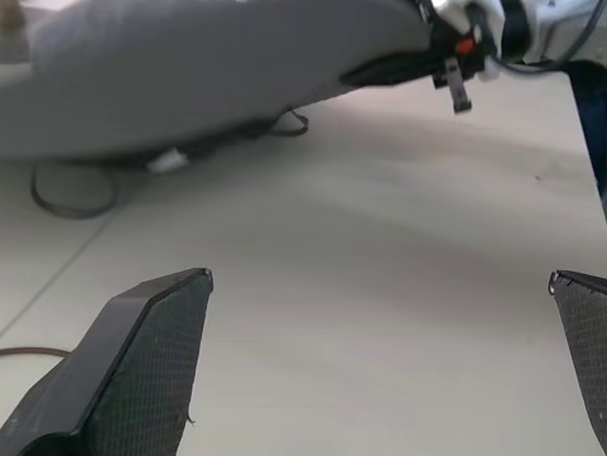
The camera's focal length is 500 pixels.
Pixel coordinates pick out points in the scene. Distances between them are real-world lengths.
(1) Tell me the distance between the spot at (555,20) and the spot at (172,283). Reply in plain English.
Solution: The distance is about 346 mm.
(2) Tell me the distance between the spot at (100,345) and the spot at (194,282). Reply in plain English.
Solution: The distance is about 28 mm.
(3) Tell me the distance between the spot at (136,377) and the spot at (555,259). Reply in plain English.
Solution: The distance is about 385 mm.
